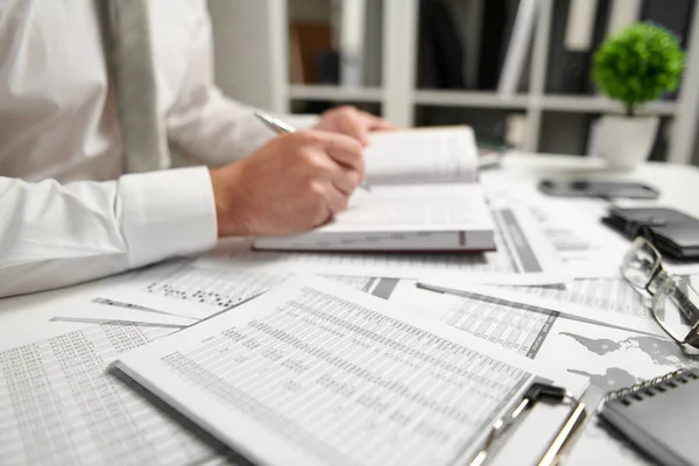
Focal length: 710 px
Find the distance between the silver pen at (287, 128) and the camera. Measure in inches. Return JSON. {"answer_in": 24.6}
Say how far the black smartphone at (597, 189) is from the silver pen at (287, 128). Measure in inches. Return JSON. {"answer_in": 13.1}
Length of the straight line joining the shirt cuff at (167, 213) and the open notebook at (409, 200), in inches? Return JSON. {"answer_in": 8.3}
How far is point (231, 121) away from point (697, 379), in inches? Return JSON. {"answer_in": 22.1}
